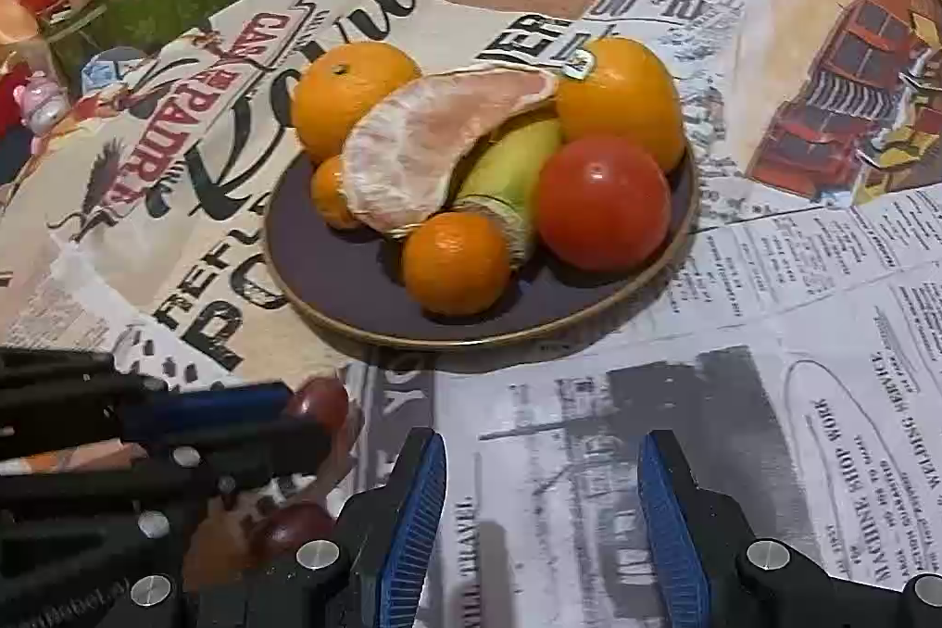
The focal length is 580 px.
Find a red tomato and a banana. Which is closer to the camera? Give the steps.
Red tomato: at (602, 206), depth ≈ 18.8 cm
Banana: at (499, 185), depth ≈ 21.0 cm
Comparison: 18.8 < 21.0
Closer to the camera: red tomato
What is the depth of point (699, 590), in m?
0.074
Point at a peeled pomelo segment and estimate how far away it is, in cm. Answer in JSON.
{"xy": [402, 156], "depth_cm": 20.1}
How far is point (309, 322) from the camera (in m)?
0.221
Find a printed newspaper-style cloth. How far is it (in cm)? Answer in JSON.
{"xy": [896, 344], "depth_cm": 18.7}
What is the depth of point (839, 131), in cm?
26.4
